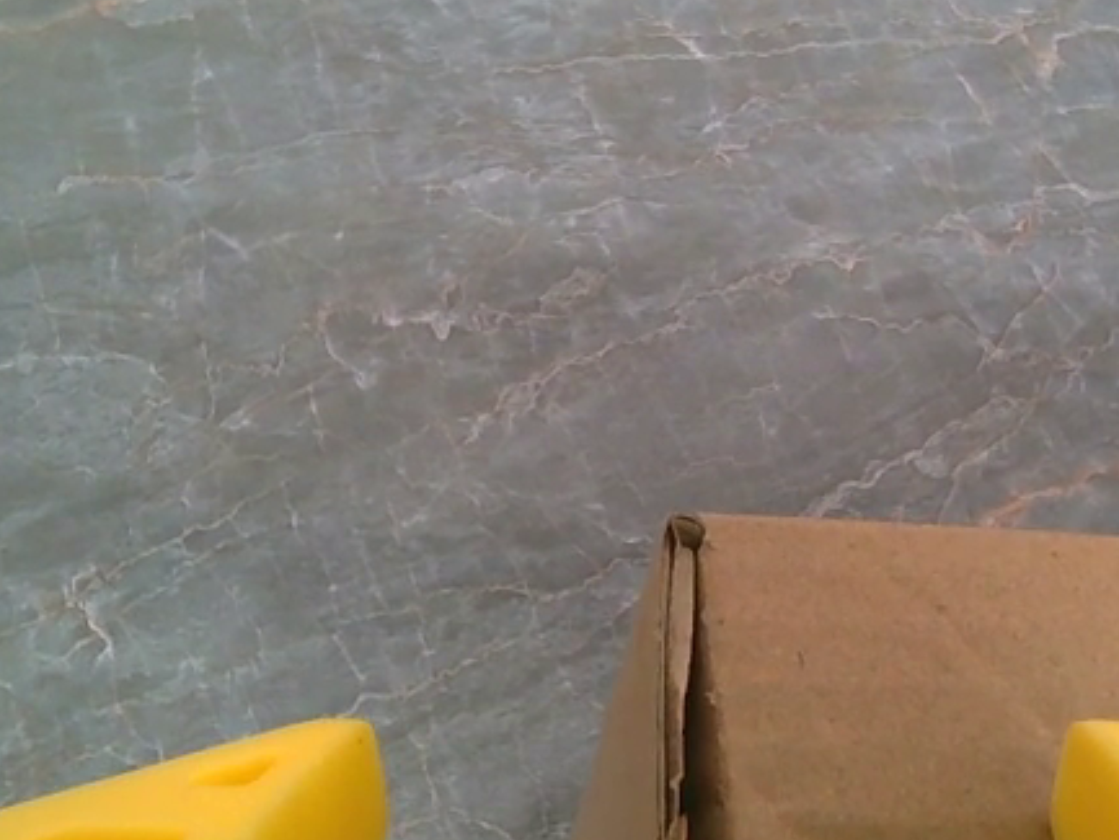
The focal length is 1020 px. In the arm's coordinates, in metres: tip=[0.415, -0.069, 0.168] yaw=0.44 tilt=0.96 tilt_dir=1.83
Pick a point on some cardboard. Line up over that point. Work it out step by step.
Cardboard: at (810, 833)
Going straight down, the gripper lands at: (705, 777)
Offset right in the picture ~ 0.010 m
Offset up in the picture ~ -0.006 m
Picture right, in the arm's axes = (cos(yaw), sin(yaw)) = (cos(0.44), sin(0.44)) = (0.905, 0.426)
Picture up, in the arm's axes = (-sin(yaw), cos(yaw)) = (-0.426, 0.905)
Move = offset right * picture right + offset up * picture up = 0.010 * (0.905, 0.426) + (-0.006) * (-0.426, 0.905) = (0.012, -0.001) m
Goal = tip + move = (0.415, -0.069) + (0.012, -0.001) = (0.427, -0.070) m
Length of the move = sqrt(0.012**2 + (-0.001)**2) = 0.012 m
Lined up already (within 0.02 m)? 0.012 < 0.02, so yes
